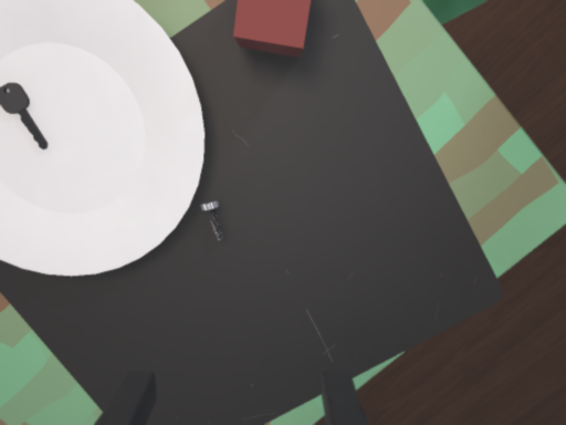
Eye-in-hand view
the key @ (20, 106)–the bolt @ (212, 216) distance (inches):
6.4
the key @ (20, 106) distance from lens (inches):
11.7
range to the plate @ (95, 135) (inches):
12.1
camera depth of the bolt @ (212, 216) (inches):
12.5
direct distance the cube @ (272, 26)–the plate @ (95, 135) (inches):
6.2
farther of the cube @ (272, 26) and the spot at pixel (63, 323):
spot at pixel (63, 323)
the spot at pixel (488, 78) distance from viewpoint (inches):
44.6
